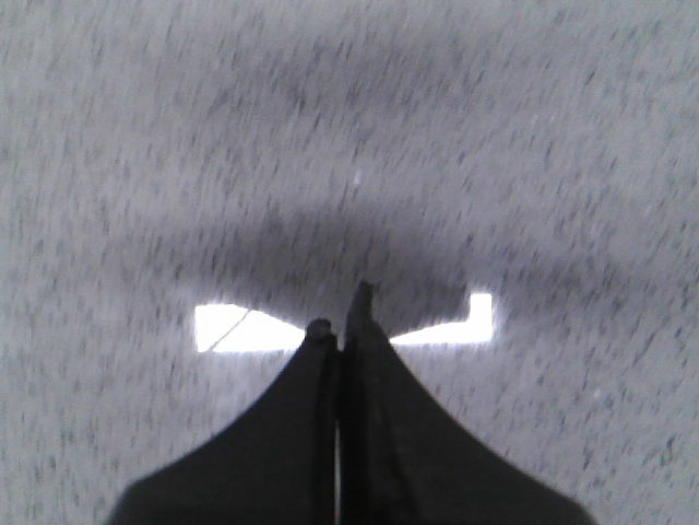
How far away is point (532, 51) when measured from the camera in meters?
0.203

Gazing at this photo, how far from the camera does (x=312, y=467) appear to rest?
0.211ft

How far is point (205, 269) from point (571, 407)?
152 millimetres

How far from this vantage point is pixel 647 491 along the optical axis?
0.209 metres

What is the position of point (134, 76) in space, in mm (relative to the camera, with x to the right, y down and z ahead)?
(-83, -63, 209)

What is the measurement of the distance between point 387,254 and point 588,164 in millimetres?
83

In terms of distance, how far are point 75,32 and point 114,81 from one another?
24 millimetres

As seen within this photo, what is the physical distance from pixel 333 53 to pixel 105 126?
0.305 ft

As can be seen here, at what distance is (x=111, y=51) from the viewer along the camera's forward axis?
8.22 inches

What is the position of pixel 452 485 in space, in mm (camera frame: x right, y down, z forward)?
(12, 28, 62)

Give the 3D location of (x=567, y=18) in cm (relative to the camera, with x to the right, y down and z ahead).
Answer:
(8.1, -8.2, 20.3)

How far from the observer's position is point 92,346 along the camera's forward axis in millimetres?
212

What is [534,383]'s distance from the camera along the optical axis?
208mm

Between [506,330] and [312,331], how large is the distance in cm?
11.5

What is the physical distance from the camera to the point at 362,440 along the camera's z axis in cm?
8.6

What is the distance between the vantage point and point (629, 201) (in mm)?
205

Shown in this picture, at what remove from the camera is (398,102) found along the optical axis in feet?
0.676
